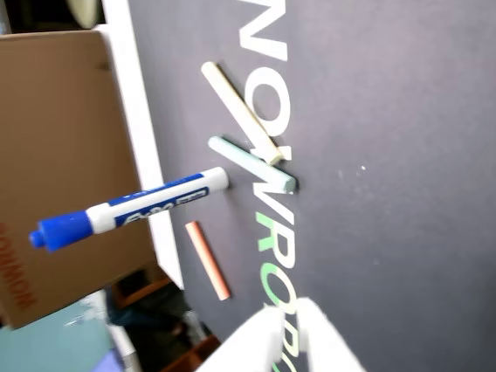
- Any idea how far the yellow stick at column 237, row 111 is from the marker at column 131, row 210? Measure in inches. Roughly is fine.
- That's roughly 4 inches.
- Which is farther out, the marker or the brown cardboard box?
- It would be the brown cardboard box.
